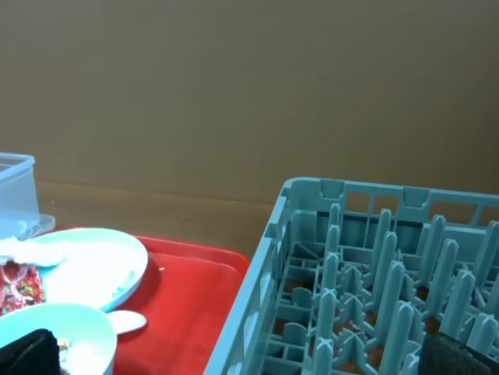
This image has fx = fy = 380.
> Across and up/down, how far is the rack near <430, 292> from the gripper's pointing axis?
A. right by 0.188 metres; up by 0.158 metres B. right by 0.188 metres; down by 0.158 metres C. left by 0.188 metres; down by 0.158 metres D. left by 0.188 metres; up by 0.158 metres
B
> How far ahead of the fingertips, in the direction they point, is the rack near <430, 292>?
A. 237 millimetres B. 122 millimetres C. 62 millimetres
A
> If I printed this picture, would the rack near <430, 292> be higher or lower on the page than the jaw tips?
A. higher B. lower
A
